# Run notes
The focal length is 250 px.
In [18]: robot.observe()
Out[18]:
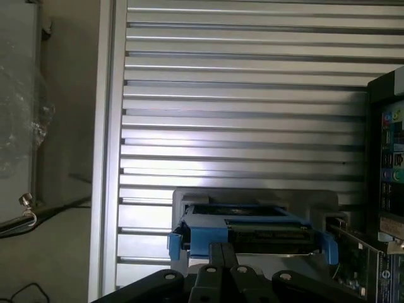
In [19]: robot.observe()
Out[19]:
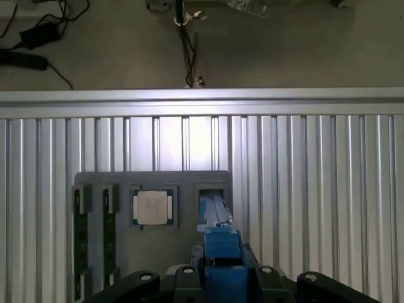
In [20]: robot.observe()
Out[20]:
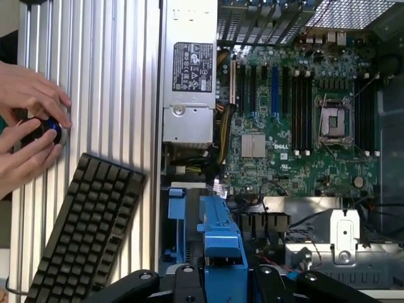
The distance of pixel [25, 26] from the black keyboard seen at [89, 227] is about 408 mm.
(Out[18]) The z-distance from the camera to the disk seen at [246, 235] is 174 mm.
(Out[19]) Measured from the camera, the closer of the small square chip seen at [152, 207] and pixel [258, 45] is the small square chip seen at [152, 207].
